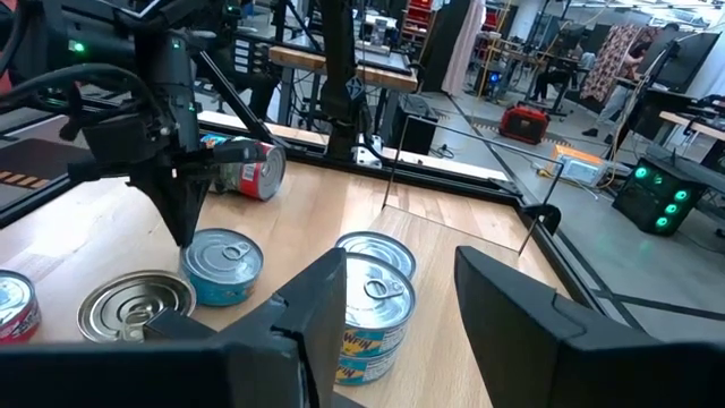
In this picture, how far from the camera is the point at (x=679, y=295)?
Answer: About 2300 mm.
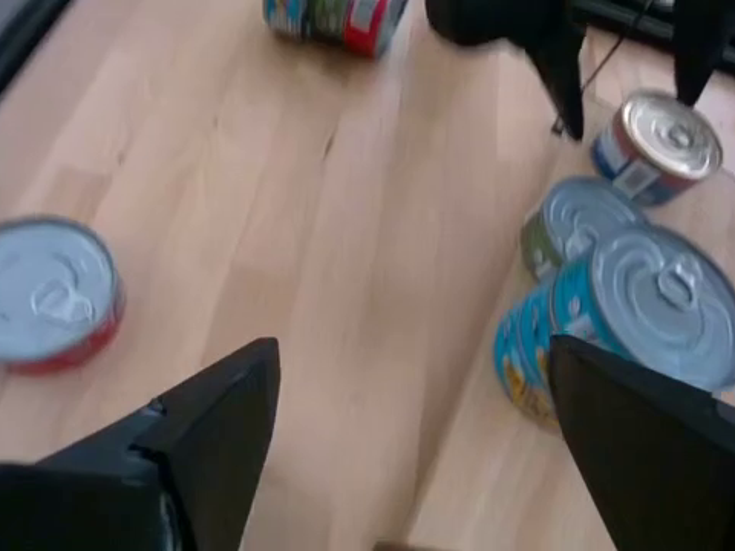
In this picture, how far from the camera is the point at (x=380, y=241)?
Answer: About 389 mm.
